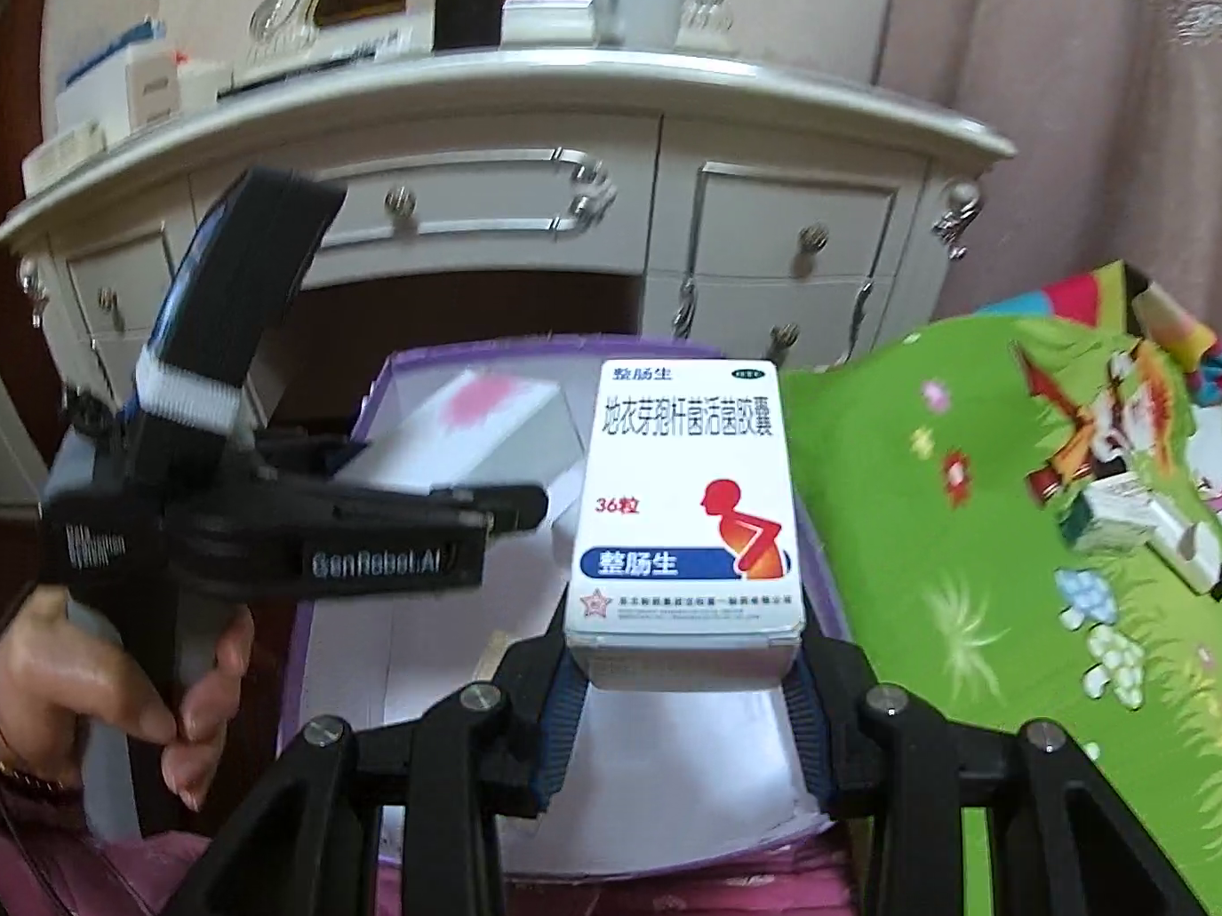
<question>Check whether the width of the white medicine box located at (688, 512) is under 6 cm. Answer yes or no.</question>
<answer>Yes.</answer>
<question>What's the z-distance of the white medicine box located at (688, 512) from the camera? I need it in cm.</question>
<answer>Approx. 10.2 cm.</answer>
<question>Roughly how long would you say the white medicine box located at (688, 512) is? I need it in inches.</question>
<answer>Approx. 2.8 in.</answer>
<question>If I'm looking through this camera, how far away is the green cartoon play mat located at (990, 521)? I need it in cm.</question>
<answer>Approx. 28.2 cm.</answer>
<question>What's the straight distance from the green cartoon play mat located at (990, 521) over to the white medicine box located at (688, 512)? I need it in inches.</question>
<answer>Approx. 10.0 in.</answer>
